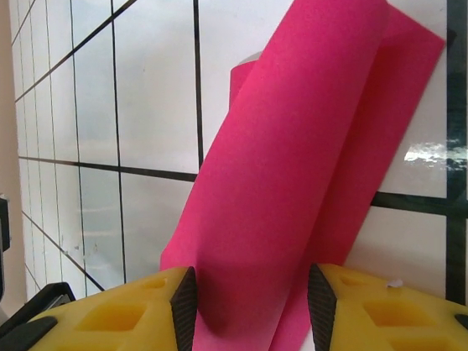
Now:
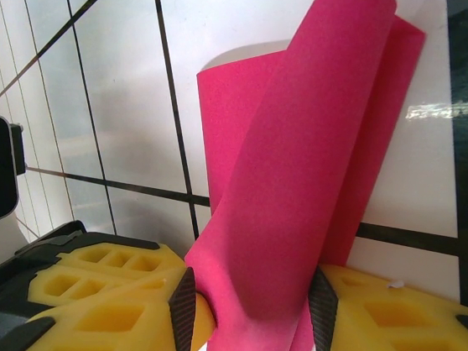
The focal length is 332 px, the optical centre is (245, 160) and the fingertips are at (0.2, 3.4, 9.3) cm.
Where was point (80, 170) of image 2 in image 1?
[96, 160]
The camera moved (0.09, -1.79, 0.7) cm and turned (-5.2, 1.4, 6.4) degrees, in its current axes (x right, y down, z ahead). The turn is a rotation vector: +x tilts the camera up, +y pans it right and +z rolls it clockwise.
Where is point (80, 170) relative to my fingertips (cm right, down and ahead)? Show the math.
Match in image 1: (96, 160)
Lens distortion: small
Without the rotation = (96, 160) rotated by (5.2, -1.4, -6.4) degrees = (85, 147)
Shift in y = 147 - 170 = -23 px
Pixels from centre = 147 - 160 = -13 px
Depth = (focal length × move down - pixels from centre × move ahead) / shift = (332 × (-1.79) - (-13) × 0.7) / (-23) = (-594.28 - (-9.1)) / (-23) = -585.18 / (-23) = 25.4 cm
Right of the camera = (x - centre x) × depth / focal length = (80 - 245) × 25.4 / 332 = -12.6 cm
Down from the camera = (y - centre y) × depth / focal length = (170 - 160) × 25.4 / 332 = 0.8 cm
From the fingertips = (right, down, depth) - fingertips = (-12.6, 0.8, 25.4) - (0.2, 3.4, 9.3) = (-12.8, -2.6, 16.1) cm
Between the fingers? no
